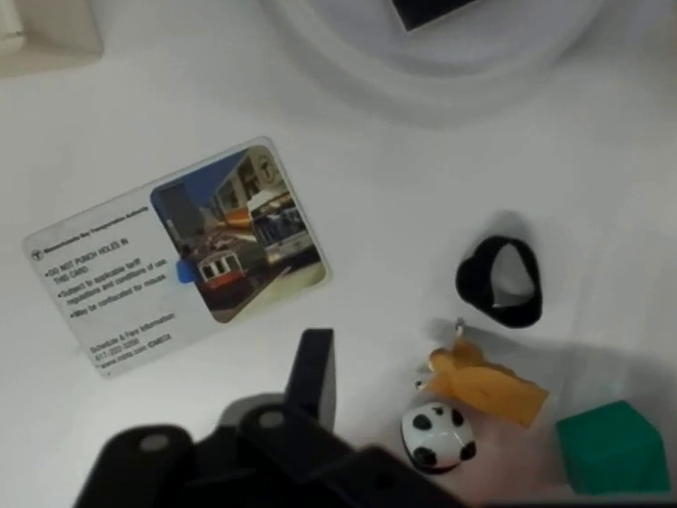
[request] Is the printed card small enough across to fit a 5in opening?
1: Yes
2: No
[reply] 1
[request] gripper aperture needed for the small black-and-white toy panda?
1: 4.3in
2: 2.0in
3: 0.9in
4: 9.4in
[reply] 3
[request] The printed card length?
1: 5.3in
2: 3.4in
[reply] 2
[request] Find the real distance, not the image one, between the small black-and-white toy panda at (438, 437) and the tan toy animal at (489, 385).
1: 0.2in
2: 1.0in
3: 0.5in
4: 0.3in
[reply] 2
